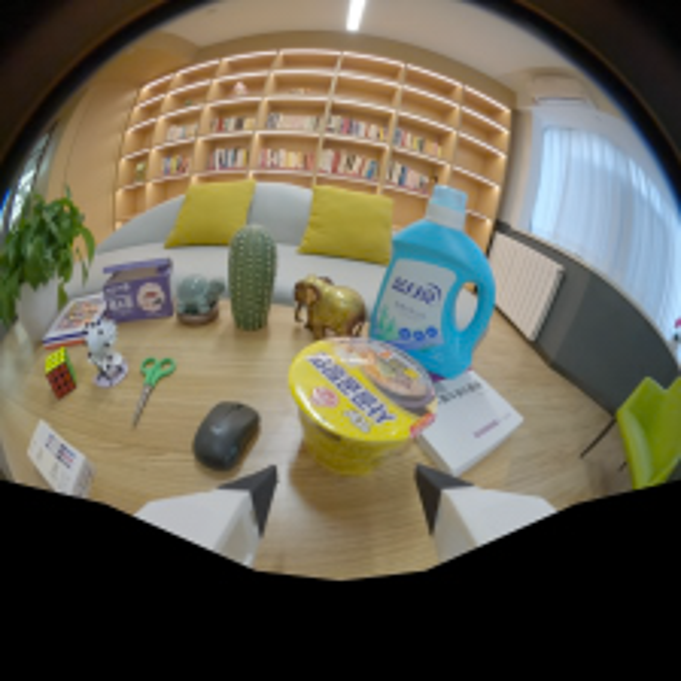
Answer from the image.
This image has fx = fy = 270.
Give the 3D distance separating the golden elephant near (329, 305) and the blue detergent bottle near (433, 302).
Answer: I'd say 16.2 centimetres.
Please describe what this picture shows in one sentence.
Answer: The picture shows a gripper's view of a wooden table holding assorted items, including a cactus ornament, a computer mouse, a blue bottle and a yellow food container, with a sofa and a large bookcase behind it.
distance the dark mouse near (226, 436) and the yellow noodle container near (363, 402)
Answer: Roughly 14.5 centimetres.
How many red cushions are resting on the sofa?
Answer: None; the two cushions are yellow.
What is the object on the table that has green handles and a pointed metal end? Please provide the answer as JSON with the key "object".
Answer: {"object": "scissors"}
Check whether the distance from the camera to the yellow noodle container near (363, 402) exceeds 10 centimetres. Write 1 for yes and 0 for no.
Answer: 1
